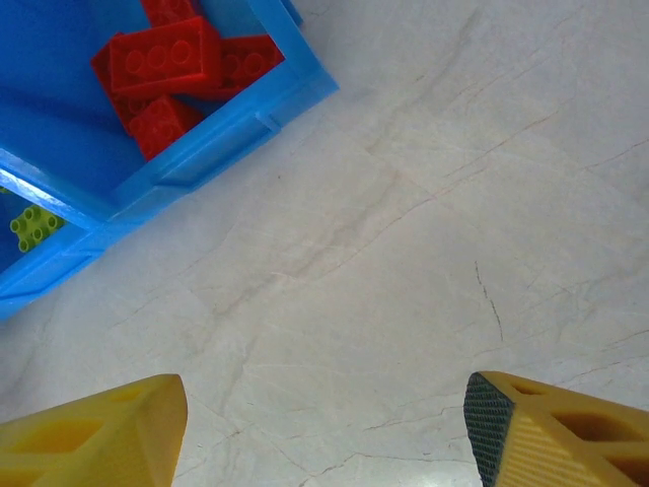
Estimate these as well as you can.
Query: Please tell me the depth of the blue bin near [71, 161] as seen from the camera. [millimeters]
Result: 212 mm
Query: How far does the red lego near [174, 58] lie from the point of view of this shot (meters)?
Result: 0.221 m
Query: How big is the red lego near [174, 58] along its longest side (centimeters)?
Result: 6.6 cm
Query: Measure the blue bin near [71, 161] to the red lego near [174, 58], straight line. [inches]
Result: 3.1 in
